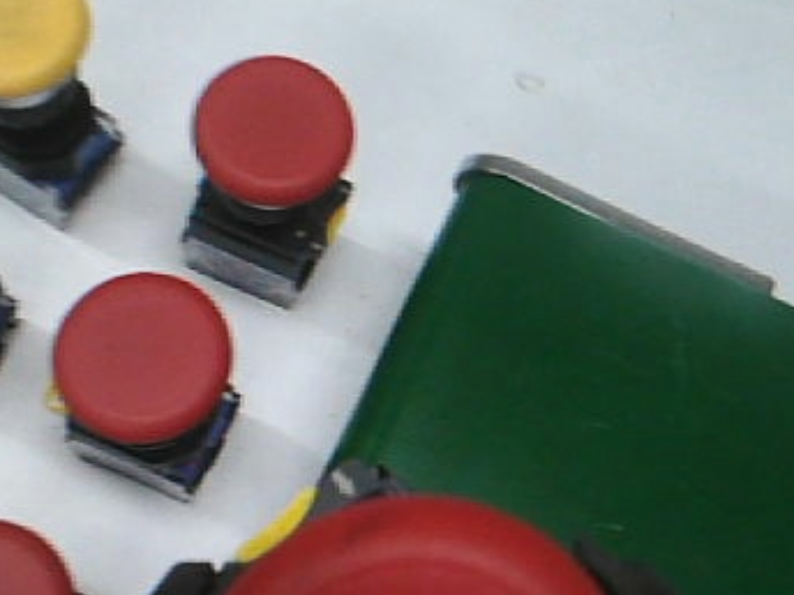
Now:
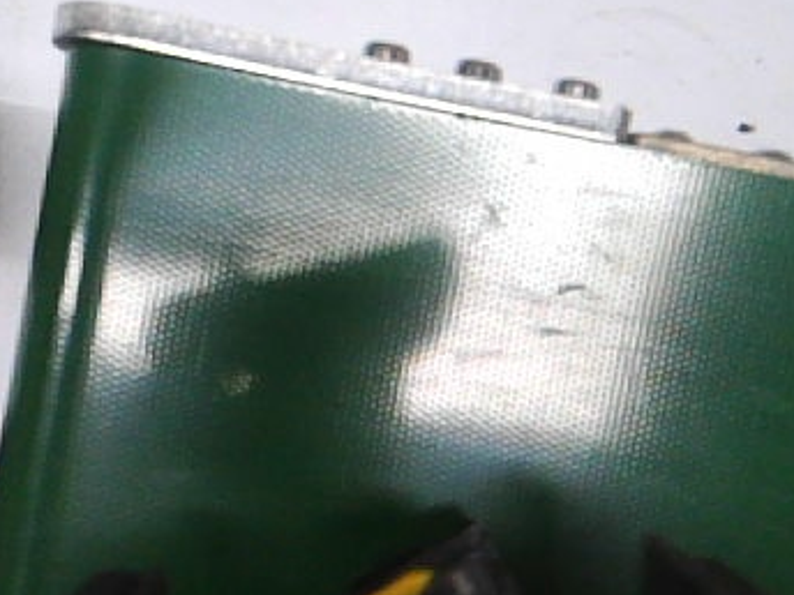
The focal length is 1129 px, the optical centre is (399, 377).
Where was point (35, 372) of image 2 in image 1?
[410, 337]
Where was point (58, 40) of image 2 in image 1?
[464, 173]
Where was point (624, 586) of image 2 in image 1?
[732, 551]
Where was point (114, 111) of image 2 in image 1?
[491, 211]
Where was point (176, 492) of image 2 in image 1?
[478, 423]
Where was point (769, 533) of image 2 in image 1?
out of view
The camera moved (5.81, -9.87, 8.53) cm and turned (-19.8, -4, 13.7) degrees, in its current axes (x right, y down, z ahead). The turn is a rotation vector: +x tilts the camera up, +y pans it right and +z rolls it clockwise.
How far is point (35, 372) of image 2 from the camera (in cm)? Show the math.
In image 1: (410, 337)
Lens distortion: small
With the camera's turn undone = (410, 337) rotated by (19.8, 4, -13.7) degrees = (433, -84)
Disparity in y = -84 - 372 = -456 px
Pixels from centre = -84 - 377 = -461 px
Depth = (focal length * move down - pixels from centre * move ahead) / disparity = (1129 * (-9.87) - (-461) * 8.53) / (-456) = (-11143.23 - (-3932.33)) / (-456) = -7210.9 / (-456) = 15.8 cm
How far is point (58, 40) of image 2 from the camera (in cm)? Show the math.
In image 1: (464, 173)
Lens distortion: small
With the camera's turn undone = (464, 173) rotated by (19.8, 4, -13.7) degrees = (449, -297)
Disparity in x = 449 - 58 = 391 px
Pixels from centre = 449 - 399 = 50 px
Depth = (focal length * move right - pixels from centre * move ahead) / disparity = (1129 * 5.81 - 50 * 8.53) / 391 = (6559.49 - 426.5) / 391 = 6132.99 / 391 = 15.7 cm
